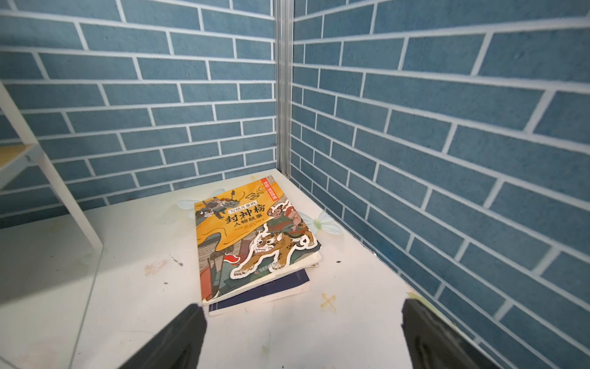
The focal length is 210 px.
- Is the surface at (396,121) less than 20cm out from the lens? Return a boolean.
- False
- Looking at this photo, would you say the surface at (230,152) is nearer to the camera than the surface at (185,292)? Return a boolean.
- False
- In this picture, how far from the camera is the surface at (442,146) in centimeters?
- 26.3cm.
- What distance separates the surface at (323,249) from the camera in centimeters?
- 35.9cm.
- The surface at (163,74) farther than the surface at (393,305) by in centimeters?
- 13.9cm.
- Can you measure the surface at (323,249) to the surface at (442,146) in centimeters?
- 22.5cm.
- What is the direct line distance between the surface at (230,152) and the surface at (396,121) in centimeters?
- 41.6cm.
